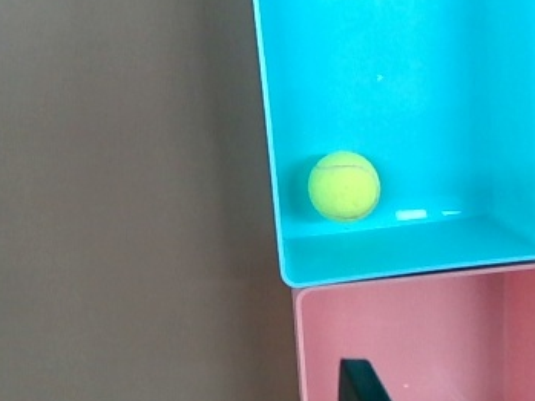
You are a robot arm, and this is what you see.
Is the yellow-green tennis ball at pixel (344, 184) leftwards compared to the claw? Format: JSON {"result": false}
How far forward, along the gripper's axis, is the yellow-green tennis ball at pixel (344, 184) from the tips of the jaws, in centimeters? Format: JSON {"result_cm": 36.3}
